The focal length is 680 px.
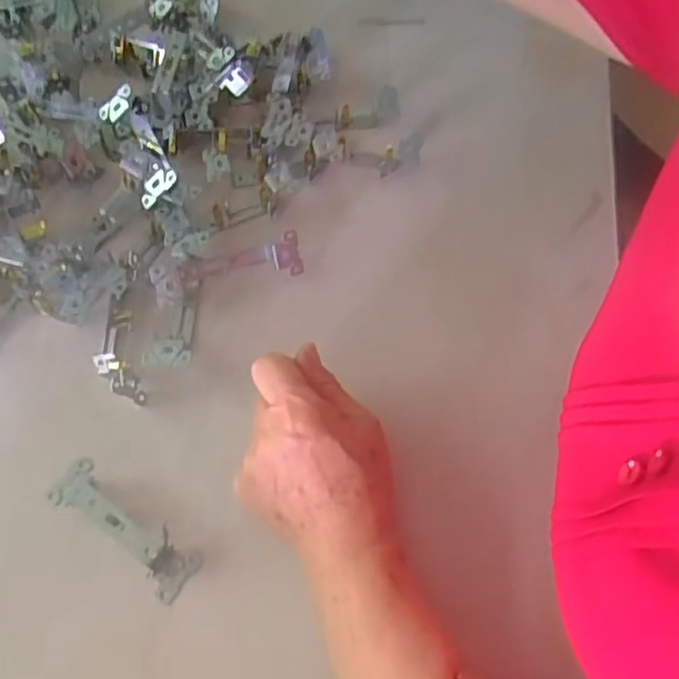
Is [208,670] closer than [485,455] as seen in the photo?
Yes

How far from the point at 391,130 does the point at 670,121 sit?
0.767 ft

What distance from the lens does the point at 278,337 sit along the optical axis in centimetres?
47.6

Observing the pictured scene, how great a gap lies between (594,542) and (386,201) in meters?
0.31

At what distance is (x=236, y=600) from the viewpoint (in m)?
0.40

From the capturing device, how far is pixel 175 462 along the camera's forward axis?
0.43m

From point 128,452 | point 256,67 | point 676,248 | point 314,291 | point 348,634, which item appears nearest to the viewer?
point 676,248

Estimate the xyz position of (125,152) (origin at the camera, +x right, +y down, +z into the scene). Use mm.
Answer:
(-160, -140, 505)

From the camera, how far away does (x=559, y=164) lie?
1.787 feet

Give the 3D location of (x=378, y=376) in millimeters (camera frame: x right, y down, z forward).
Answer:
(28, 26, 473)

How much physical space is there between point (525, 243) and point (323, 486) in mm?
264

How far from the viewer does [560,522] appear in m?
0.32

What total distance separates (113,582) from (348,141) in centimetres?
36.9

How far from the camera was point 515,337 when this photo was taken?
1.605ft

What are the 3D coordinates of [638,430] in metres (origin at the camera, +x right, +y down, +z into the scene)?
(0.136, 0.041, 0.306)

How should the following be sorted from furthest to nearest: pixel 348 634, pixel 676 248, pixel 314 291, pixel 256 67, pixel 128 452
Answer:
1. pixel 256 67
2. pixel 314 291
3. pixel 128 452
4. pixel 348 634
5. pixel 676 248

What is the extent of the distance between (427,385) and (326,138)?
214mm

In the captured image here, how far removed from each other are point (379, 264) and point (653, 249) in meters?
0.22

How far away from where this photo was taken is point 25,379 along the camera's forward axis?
457 millimetres

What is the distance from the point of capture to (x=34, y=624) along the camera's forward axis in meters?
0.40

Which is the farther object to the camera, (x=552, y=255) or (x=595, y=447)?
(x=552, y=255)

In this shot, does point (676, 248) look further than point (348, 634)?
No

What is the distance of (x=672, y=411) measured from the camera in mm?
295
